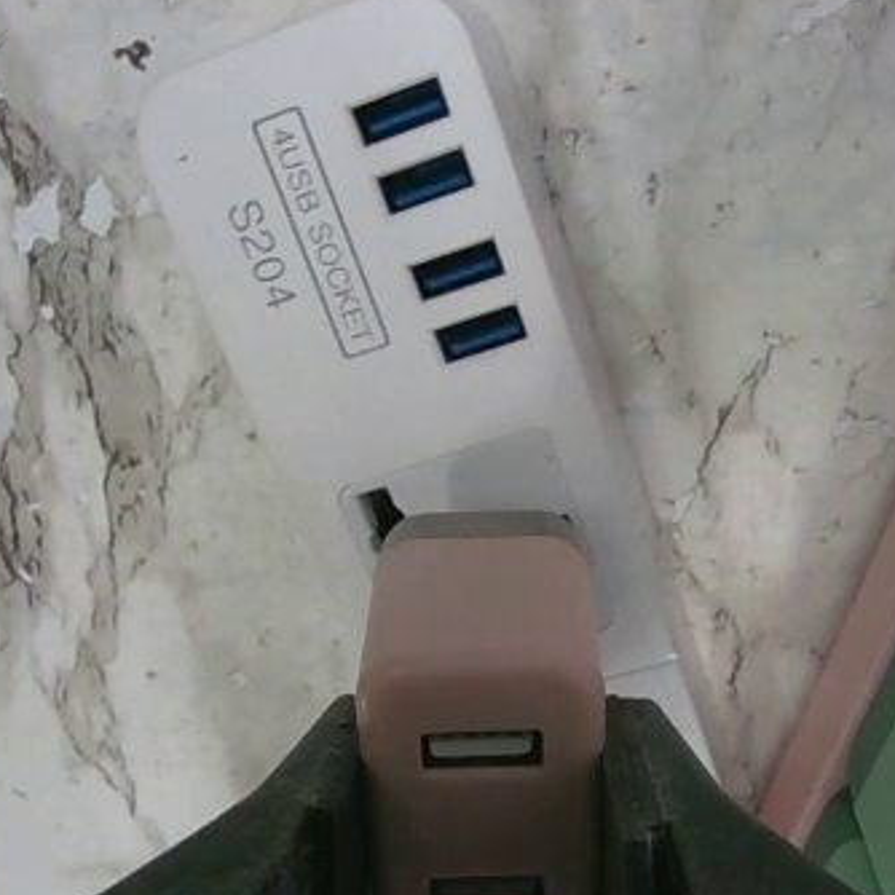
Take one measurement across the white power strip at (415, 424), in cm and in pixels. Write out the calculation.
Actual size ~ 4.8 cm
Opposite edges: (294, 471), (597, 354)
Size in pixels = sqrt((597 - 294)**2 + (471 - 354)**2) = 325 px
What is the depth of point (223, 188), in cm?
15.7
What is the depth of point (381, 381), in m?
0.167
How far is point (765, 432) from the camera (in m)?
0.198
